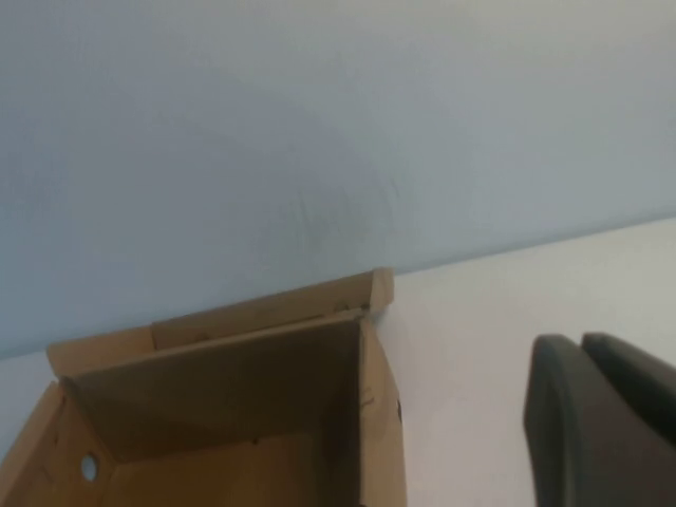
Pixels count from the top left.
In this image, which is closer: the spot at <538, 202> or the spot at <148, 481>? the spot at <148, 481>
depth from camera for the spot at <105, 22>
Measure in cm. Roughly is fine. about 68cm
Quick one: depth of the spot at <125, 113>? Measure in cm. Roughly is fine. about 73cm
How far is the spot at <160, 89> from me, looking through this camera? Measure in cm. Roughly is fine. about 71cm
depth from camera for the box near <211, 349>
Measure in cm. Roughly is fine. about 60cm
For my depth test, please say which of the spot at <588, 243> and the spot at <380, 17> is the farther object. the spot at <588, 243>
How far is the box near <211, 349> away from the spot at <125, 113>? Measure in cm. Roughly is fine. about 31cm
